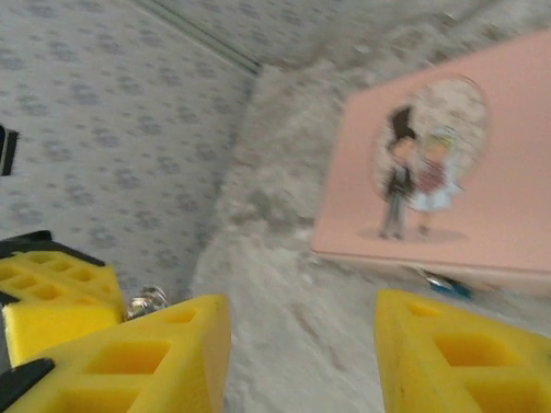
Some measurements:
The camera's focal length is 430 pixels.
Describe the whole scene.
A pink box decorated with a cartoon bride and groom sits on a grey and white marbled surface. Behind it is a pale wall with a repeating floral-like pattern. Yellow gripper fingers with cut-out holes reach in from the bottom of the view.
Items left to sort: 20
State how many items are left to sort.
There are 20 items left to sort.
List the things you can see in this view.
I can see a pink box with a cartoon couple on it, a marbled surface, a patterned wall, a small shiny metallic object and yellow gripper fingers.
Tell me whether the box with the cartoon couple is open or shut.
The box looks shut.
Question for the scene: gripper goes 5 in ahead in its facing direction — is the point seen at (x=444, y=284) still beyond it?
Yes.
sideways move needed to align with the point seen at (x=444, y=284)? Report lengths in inches.
right: 4.5
Checking: how far is the pink box seen at (x=515, y=217) from my camera right now? Report lengths in inches.
10.4
